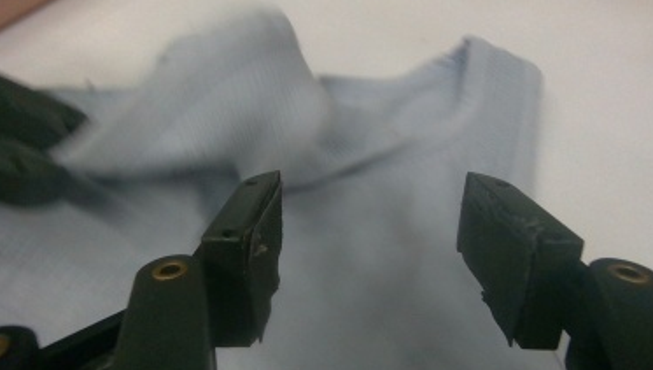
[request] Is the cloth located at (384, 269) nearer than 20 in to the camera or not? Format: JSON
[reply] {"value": true}
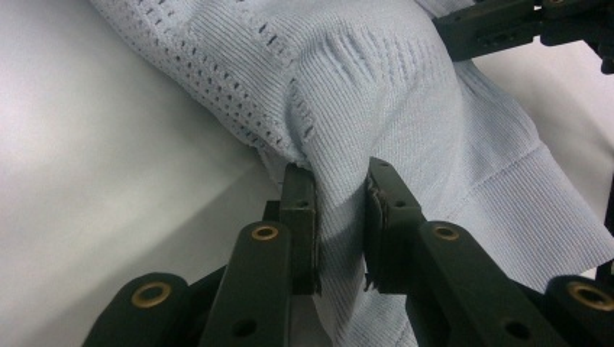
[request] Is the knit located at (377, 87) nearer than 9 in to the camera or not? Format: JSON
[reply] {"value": true}
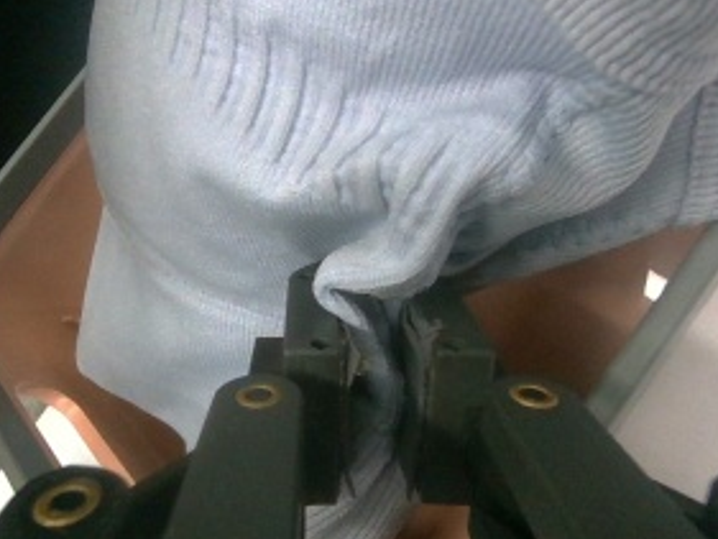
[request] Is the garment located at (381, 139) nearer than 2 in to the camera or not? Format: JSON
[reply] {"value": false}
